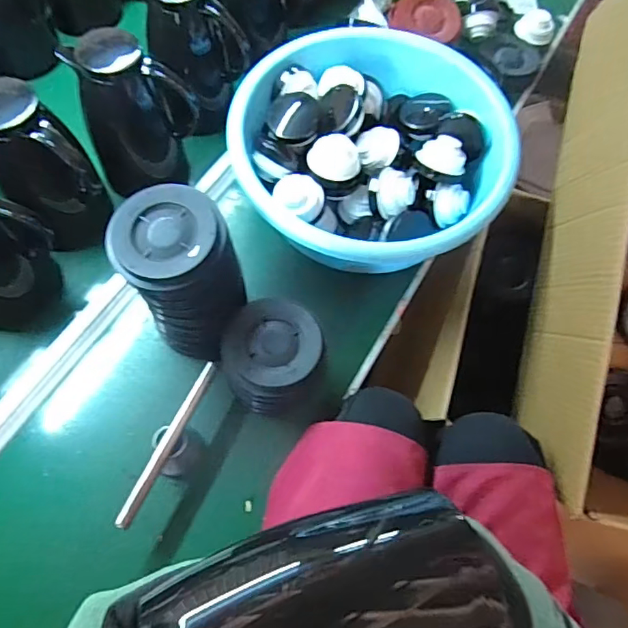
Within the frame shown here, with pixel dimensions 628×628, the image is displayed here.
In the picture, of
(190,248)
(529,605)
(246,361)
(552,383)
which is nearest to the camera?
(529,605)

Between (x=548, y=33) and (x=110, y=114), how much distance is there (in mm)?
811

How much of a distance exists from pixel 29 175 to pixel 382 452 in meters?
0.55

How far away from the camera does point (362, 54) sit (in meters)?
0.79

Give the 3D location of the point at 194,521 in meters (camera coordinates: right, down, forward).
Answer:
(-0.143, 0.250, 0.611)

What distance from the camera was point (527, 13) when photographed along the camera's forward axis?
0.98 m

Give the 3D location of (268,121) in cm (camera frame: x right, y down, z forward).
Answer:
(-6.5, -27.6, 72.7)

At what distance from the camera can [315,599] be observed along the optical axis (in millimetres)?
342

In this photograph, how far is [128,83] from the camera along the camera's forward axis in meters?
0.65

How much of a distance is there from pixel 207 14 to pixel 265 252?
1.103ft

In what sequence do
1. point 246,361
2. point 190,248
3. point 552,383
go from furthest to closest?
point 552,383 → point 246,361 → point 190,248

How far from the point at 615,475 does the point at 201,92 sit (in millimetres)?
914

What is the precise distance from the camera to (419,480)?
55.2 cm

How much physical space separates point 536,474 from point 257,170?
52.1 centimetres

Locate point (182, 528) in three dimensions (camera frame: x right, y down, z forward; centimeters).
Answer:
(-15.7, 25.6, 60.7)

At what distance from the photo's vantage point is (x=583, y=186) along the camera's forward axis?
0.64 metres

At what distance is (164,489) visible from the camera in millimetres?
617

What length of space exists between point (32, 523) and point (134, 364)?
8.49 inches

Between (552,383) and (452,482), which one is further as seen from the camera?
(552,383)

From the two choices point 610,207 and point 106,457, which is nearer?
point 610,207

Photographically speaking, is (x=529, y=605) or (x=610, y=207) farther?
(x=610, y=207)

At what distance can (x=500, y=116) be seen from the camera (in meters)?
0.72

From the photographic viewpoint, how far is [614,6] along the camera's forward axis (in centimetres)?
64.8
